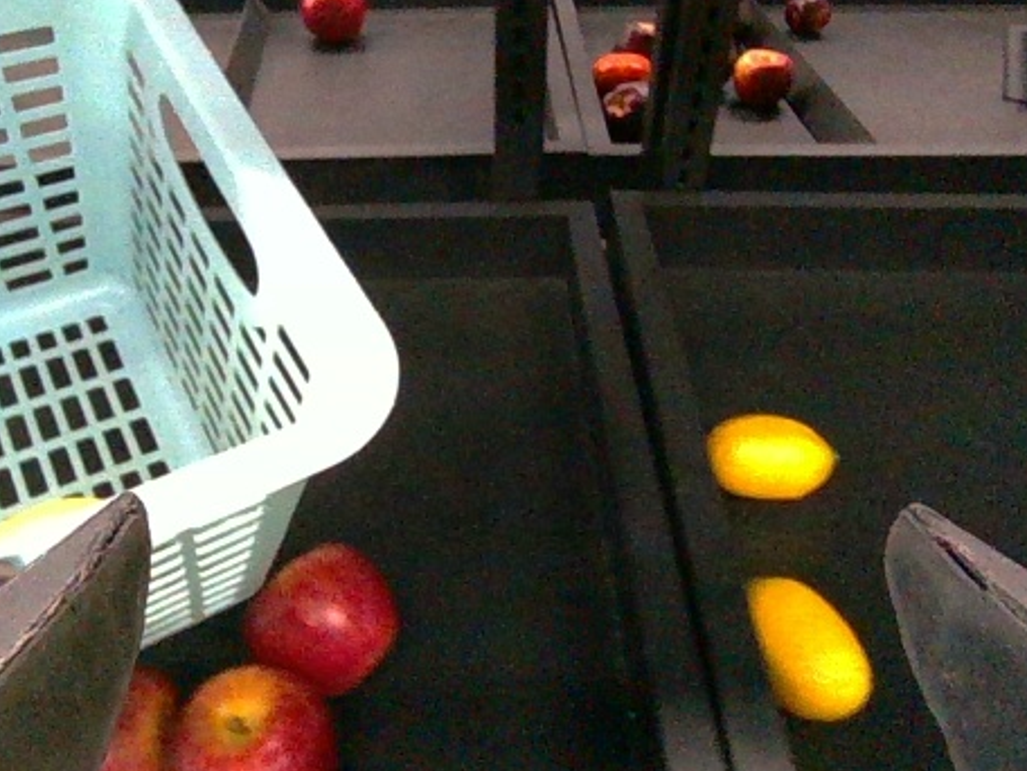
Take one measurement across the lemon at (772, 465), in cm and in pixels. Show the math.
True size ≈ 5.8 cm
Edges: (772, 415), (772, 499)
Apparent size = 499 - 415 = 84 px
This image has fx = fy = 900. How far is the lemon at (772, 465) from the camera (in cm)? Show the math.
Distance = focal length * true size / apparent size = 900 * 5.8 / 84 = 62.1 cm
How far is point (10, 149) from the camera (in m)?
0.437
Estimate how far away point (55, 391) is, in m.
0.462
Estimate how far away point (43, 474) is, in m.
0.429
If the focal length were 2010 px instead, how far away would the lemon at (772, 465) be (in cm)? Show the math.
Distance = focal length * true size / apparent size = 2010 * 5.8 / 84 = 138.8 cm
